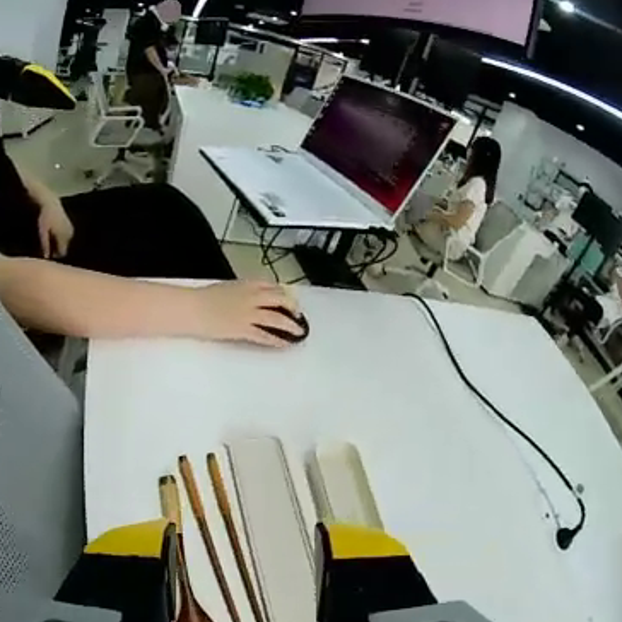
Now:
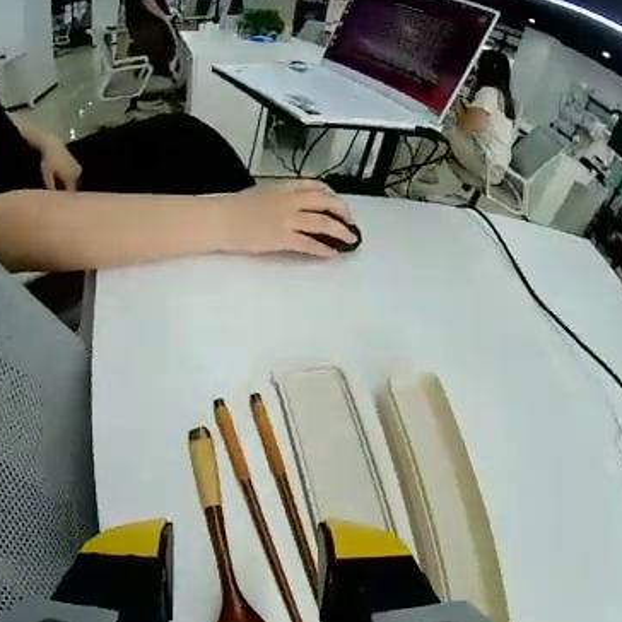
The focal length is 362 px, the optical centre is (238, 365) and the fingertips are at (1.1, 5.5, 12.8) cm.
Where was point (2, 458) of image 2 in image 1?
out of view
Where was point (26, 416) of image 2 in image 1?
[22, 460]
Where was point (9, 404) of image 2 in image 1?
[9, 449]
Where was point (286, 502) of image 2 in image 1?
[231, 537]
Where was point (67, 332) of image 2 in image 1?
[65, 392]
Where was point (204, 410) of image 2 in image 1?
[171, 463]
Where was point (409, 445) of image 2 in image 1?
[328, 502]
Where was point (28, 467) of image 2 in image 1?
[16, 505]
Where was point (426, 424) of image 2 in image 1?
[344, 487]
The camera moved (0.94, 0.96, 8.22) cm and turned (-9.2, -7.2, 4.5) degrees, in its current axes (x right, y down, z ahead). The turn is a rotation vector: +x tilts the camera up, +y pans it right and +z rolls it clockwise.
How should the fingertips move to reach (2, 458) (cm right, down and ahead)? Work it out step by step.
Match in image 1: out of view, so can't triangulate
Estimated depth ≈ 17.2 cm
Right of the camera ≈ -13.6 cm
Down from the camera ≈ 5.4 cm
Offset = (right, down, depth) - fingertips = (-13.6, 5.4, 17.2) - (1.1, 5.5, 12.8) = (-14.7, -0.1, 4.4) cm
Between the fingers? no
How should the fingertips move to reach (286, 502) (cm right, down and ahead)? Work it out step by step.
Match in image 1: (231, 537)
Lens distortion: too large to triangulate
Estimated depth ≈ 22.1 cm
Right of the camera ≈ 3.1 cm
Down from the camera ≈ 8.9 cm
Offset = (right, down, depth) - fingertips = (3.1, 8.9, 22.1) - (1.1, 5.5, 12.8) = (2.0, 3.4, 9.3) cm
Between the fingers? no
